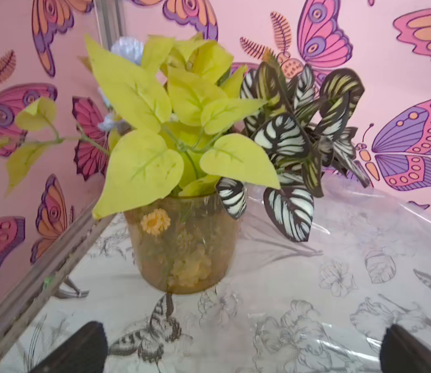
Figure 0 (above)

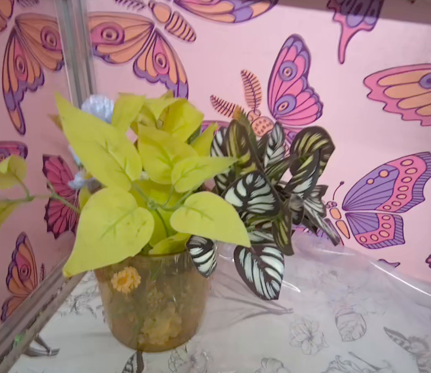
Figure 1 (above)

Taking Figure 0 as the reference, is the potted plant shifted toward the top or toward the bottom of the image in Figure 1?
toward the bottom
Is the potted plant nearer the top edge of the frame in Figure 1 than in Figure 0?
no
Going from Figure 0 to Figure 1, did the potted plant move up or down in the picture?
down
